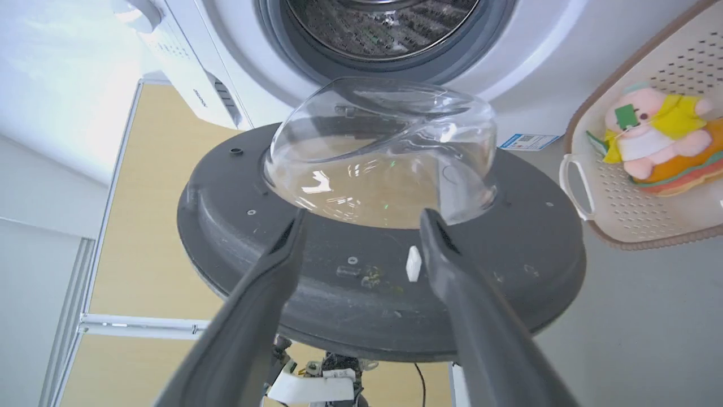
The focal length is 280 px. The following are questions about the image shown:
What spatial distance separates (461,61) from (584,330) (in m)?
0.590

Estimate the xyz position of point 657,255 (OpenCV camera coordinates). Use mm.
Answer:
(480, 91, 425)

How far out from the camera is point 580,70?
1.409 ft

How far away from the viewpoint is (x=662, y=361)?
0.410m

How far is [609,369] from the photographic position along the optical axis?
499mm

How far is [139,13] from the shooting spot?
37.0cm

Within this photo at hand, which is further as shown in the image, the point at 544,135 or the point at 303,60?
the point at 544,135

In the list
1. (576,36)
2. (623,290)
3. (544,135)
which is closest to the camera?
(576,36)

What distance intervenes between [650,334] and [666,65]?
41.8 cm

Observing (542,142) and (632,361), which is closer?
(632,361)

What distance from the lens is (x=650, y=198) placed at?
1.370 ft

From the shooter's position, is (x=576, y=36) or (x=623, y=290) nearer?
(x=576, y=36)

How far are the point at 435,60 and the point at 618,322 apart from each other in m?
0.576

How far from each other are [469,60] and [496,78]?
0.063 meters

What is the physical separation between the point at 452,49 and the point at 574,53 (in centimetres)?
17.8

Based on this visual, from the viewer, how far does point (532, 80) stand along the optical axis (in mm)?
451

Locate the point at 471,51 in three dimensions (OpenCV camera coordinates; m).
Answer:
(0.169, -0.222, 0.413)

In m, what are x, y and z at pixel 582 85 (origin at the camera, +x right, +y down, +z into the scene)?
(0.381, -0.194, 0.462)

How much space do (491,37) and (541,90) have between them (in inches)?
5.98

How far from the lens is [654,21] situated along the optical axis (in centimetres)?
34.8

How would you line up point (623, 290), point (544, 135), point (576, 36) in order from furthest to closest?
point (544, 135), point (623, 290), point (576, 36)

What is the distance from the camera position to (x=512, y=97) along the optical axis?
19.22 inches

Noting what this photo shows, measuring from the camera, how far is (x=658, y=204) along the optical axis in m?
0.408
